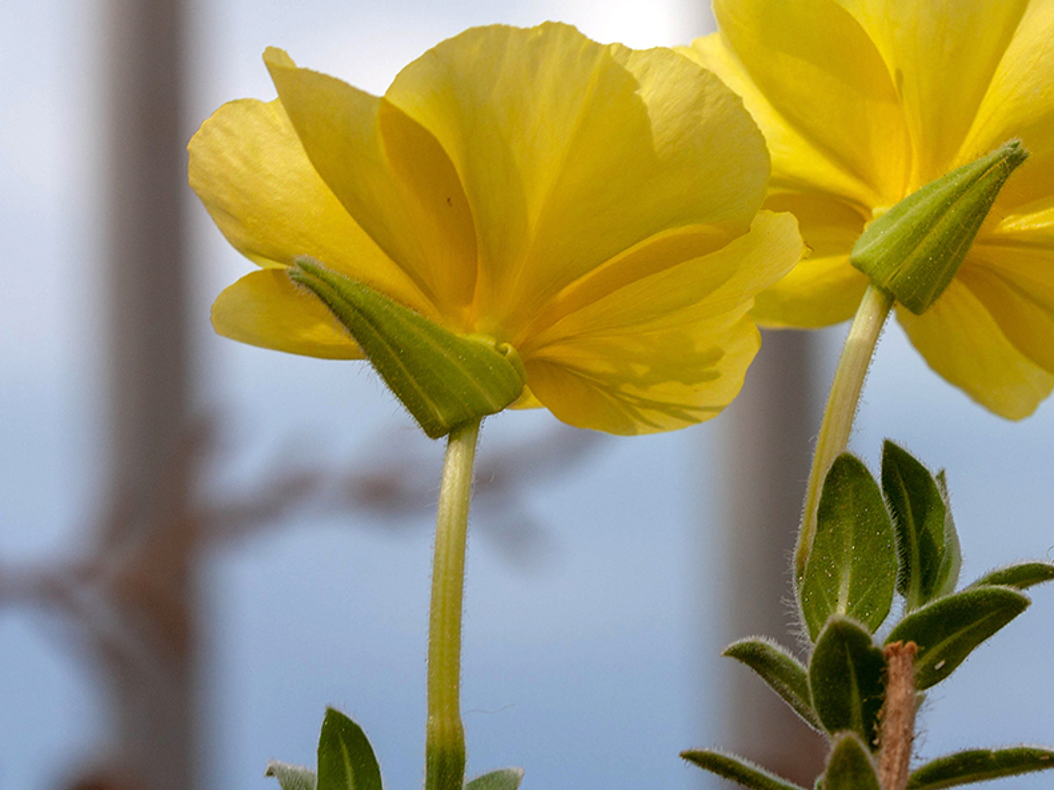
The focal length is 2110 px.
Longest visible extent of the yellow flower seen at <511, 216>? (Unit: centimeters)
Around 5.8 cm, longest side.
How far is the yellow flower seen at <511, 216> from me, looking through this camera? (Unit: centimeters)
Estimated at 20.3 cm.
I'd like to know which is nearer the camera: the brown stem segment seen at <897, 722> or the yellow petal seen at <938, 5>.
The brown stem segment, it seems.
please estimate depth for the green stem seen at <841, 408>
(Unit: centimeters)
That's 20.9 cm.
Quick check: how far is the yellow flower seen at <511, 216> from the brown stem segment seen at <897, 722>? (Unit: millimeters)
They're about 61 mm apart.
